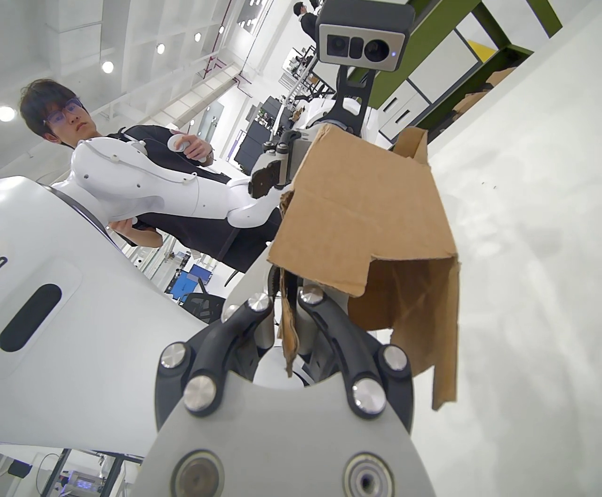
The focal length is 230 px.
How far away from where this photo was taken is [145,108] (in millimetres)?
4166

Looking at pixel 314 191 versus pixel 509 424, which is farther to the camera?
pixel 509 424

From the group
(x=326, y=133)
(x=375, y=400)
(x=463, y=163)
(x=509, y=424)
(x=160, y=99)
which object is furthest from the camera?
(x=160, y=99)

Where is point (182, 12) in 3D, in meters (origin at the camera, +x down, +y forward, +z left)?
(-3.986, 3.664, 2.016)

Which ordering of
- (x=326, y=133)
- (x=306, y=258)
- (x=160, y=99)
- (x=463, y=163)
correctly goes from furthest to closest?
(x=160, y=99) > (x=463, y=163) > (x=326, y=133) > (x=306, y=258)

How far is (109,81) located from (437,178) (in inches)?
196.47

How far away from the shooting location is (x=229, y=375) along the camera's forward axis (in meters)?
0.06

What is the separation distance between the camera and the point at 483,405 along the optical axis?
0.736 feet

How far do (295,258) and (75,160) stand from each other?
428 mm

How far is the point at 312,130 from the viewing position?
21.0 cm

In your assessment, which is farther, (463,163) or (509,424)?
(463,163)

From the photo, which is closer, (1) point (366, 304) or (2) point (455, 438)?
(1) point (366, 304)

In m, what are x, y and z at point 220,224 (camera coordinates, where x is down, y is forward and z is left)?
(-0.048, 0.811, 0.273)

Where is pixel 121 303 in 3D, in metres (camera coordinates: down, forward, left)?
(0.081, 0.267, 0.215)

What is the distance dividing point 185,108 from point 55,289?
5.88 m

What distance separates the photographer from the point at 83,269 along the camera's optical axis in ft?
0.79

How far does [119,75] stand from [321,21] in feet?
16.00

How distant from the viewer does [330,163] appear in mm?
110

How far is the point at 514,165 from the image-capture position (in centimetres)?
30.7

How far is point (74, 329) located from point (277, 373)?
12.34 inches

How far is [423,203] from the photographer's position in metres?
0.11

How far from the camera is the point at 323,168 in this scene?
107 mm
